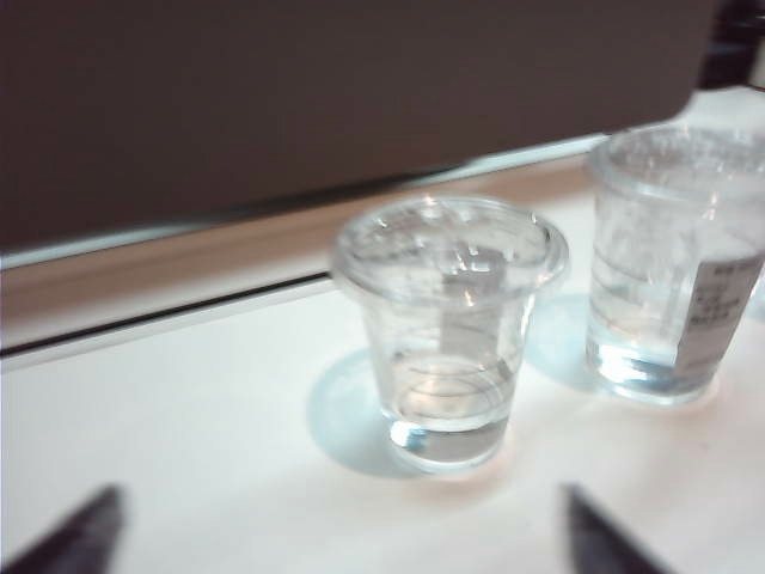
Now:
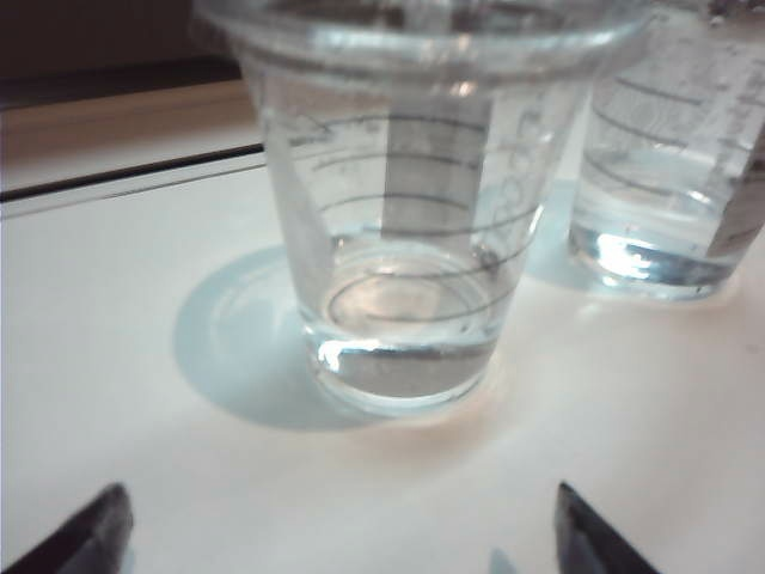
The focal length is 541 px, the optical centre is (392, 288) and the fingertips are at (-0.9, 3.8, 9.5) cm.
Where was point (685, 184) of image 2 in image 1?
[647, 327]
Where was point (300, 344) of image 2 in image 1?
[381, 421]
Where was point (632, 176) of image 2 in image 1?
[613, 317]
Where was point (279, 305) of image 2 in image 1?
[371, 391]
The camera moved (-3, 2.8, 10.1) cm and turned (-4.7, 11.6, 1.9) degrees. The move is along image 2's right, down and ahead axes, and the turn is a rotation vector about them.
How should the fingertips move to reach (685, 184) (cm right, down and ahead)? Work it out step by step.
Match in image 1: (647, 327)
Lens distortion: small
Corrected for the turn = (647, 327) rotated by (4.7, -11.6, -1.9) degrees = (523, 275)
Parallax in x = 523 − 685 = -162 px
Pixels from centre = 523 − 392 = 131 px
Depth = (focal length × move right − pixels from centre × move ahead) ÷ parallax = (541 × (-3) − 131 × 10.1) ÷ (-162) = (-1623 − 1323.1) ÷ (-162) = -2946.1 ÷ (-162) = 18.2 cm
Right of the camera = (x − centre x) × depth ÷ focal length = (685 − 392) × 18.2 ÷ 541 = 9.9 cm
Down from the camera = (y − centre y) × depth ÷ focal length = (184 − 288) × 18.2 ÷ 541 = -3.5 cm
From the fingertips = (right, down, depth) − fingertips = (9.9, -3.5, 18.2) − (-0.9, 3.8, 9.5) = (10.8, -7.3, 8.7) cm
Would the fingertips close on that exact spot? no
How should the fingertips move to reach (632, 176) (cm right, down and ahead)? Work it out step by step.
Match in image 1: (613, 317)
Lens distortion: small
Corrected for the turn = (613, 317) rotated by (4.7, -11.6, -1.9) degrees = (493, 267)
Parallax in x = 493 − 632 = -139 px
Pixels from centre = 493 − 392 = 101 px
Depth = (focal length × move right − pixels from centre × move ahead) ÷ parallax = (541 × (-3) − 101 × 10.1) ÷ (-139) = (-1623 − 1020.1) ÷ (-139) = -2643.1 ÷ (-139) = 19.0 cm
Right of the camera = (x − centre x) × depth ÷ focal length = (632 − 392) × 19.0 ÷ 541 = 8.4 cm
Down from the camera = (y − centre y) × depth ÷ focal length = (176 − 288) × 19.0 ÷ 541 = -3.9 cm
From the fingertips = (right, down, depth) − fingertips = (8.4, -3.9, 19.0) − (-0.9, 3.8, 9.5) = (9.3, -7.7, 9.5) cm
Would the fingertips close on that exact spot? no
